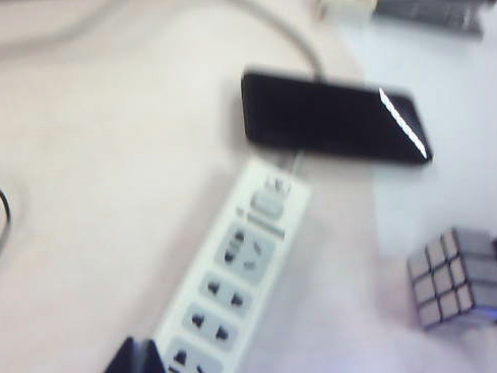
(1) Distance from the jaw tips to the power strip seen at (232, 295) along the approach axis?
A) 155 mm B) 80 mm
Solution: A)
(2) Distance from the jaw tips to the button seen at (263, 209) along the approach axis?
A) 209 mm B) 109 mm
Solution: A)
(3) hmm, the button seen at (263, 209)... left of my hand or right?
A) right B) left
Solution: A)
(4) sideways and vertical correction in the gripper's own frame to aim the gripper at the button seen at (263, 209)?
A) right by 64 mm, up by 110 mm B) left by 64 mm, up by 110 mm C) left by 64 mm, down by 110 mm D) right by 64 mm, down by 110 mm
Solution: D)
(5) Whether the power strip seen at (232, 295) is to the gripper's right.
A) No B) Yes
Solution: B)
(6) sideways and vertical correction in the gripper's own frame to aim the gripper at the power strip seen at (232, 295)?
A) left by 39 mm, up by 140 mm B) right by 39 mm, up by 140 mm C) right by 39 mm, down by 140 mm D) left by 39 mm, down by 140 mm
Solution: C)
